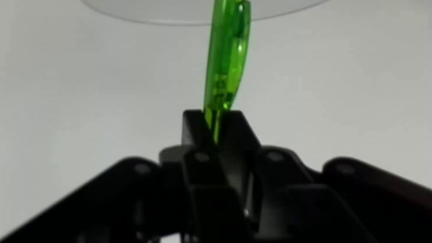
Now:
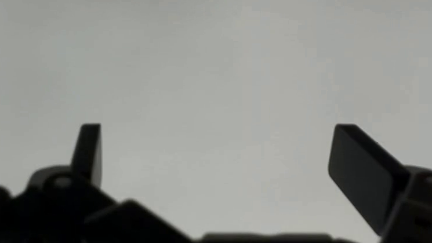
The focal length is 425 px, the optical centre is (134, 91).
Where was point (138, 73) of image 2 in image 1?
hidden
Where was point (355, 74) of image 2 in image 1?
[377, 143]
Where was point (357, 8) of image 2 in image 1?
[366, 76]
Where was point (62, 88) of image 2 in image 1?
[71, 183]
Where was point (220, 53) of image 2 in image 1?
hidden
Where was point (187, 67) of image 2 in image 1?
hidden
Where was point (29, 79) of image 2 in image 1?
[37, 177]
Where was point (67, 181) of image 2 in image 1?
on the gripper
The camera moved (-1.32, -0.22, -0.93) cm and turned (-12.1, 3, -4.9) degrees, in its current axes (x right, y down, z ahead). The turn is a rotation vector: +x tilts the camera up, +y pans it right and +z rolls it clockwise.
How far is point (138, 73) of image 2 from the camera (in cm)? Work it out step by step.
Same point in image 1: hidden, so can't triangulate
Depth: about 40.4 cm
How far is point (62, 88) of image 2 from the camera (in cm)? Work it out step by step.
Same point in image 1: (71, 183)
Lens distortion: small
With the camera's turn undone = (71, 183) rotated by (12.1, -3, 4.9) degrees = (46, 86)
Shift in x = 46 - 62 = -16 px
Pixels from centre = 46 - 134 = -88 px
Depth = (focal length * move right - pixels from centre * move ahead) / shift = (425 * (-1.32) - (-88) * (-0.93)) / (-16) = (-561 - 81.84) / (-16) = -642.84 / (-16) = 40.2 cm
